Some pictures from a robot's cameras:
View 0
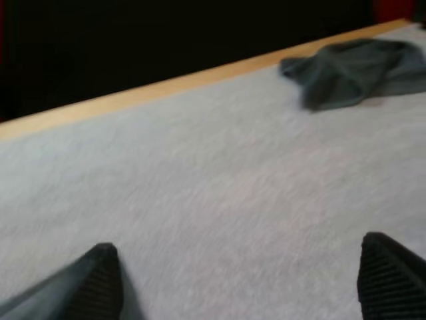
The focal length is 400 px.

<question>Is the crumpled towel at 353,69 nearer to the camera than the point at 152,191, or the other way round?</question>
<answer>the point at 152,191</answer>
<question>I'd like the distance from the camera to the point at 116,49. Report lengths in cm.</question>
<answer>about 115.2 cm</answer>
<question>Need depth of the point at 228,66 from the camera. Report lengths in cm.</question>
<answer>about 75.6 cm</answer>
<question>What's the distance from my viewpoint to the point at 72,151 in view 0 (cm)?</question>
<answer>about 58.6 cm</answer>
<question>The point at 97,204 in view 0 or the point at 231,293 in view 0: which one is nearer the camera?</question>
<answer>the point at 231,293 in view 0</answer>
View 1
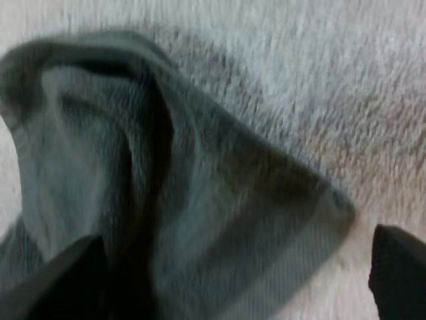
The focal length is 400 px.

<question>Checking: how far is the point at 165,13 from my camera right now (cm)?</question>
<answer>about 22.3 cm</answer>
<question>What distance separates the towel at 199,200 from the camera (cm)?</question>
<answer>about 20.4 cm</answer>
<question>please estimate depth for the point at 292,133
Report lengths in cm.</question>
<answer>about 19.3 cm</answer>
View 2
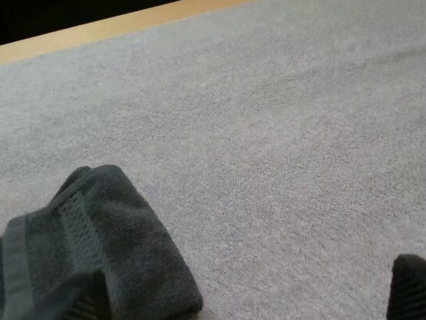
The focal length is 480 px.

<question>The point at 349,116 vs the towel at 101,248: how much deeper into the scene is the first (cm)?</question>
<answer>about 12.9 cm</answer>
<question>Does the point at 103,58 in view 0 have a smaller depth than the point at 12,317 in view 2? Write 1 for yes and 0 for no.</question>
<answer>0</answer>
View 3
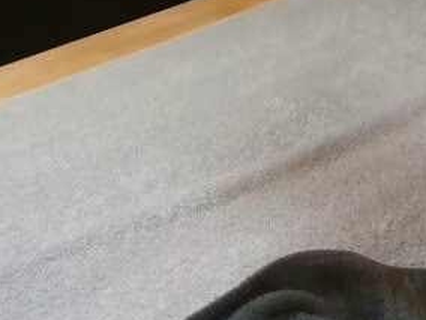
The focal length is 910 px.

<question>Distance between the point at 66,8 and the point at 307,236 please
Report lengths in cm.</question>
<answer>about 89.5 cm</answer>
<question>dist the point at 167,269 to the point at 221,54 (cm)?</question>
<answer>about 25.7 cm</answer>
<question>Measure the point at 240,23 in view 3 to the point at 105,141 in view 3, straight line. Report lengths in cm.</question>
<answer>about 19.8 cm</answer>
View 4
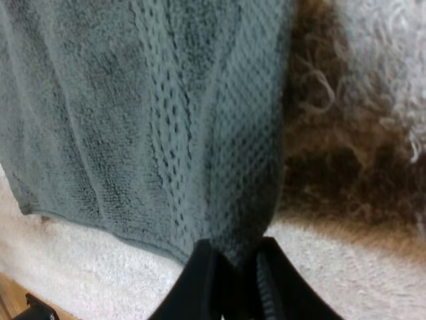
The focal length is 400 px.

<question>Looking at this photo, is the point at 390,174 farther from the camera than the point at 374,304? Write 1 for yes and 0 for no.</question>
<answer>0</answer>
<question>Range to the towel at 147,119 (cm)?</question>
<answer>about 16.2 cm</answer>
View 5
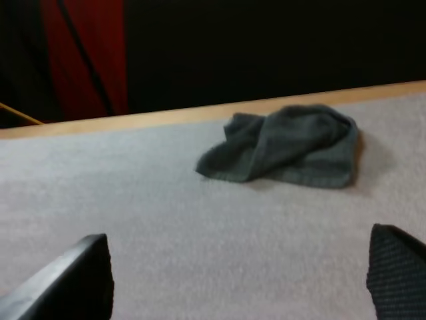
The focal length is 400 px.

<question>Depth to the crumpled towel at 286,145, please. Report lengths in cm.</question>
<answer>about 59.9 cm</answer>
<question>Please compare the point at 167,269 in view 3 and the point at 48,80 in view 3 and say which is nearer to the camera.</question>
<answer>the point at 167,269 in view 3</answer>
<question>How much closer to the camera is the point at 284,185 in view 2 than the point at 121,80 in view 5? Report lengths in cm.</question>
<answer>96.9 cm</answer>
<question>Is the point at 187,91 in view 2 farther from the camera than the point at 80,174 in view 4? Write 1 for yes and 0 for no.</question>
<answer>1</answer>
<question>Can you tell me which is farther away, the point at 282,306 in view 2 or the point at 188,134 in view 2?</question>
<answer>the point at 188,134 in view 2</answer>
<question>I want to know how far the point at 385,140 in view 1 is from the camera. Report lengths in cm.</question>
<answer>about 17.4 cm</answer>
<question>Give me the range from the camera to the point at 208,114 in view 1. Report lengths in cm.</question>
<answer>about 19.3 cm</answer>
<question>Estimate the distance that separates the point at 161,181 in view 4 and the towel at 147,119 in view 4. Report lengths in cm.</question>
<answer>about 2.7 cm</answer>
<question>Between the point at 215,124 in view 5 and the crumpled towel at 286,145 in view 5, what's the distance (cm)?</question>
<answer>about 19.5 cm</answer>
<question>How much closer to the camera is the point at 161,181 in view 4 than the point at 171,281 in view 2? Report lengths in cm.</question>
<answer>14.7 cm</answer>
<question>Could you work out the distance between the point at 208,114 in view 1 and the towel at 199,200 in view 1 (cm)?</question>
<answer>about 4.3 cm</answer>
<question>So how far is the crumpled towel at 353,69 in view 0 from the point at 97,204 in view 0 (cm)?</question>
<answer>about 42.9 cm</answer>
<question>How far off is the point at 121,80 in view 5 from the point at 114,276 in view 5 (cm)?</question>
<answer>about 99.4 cm</answer>
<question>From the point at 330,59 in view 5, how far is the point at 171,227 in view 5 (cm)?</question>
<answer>about 85.4 cm</answer>
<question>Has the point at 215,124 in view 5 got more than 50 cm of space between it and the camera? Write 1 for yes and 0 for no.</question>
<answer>1</answer>
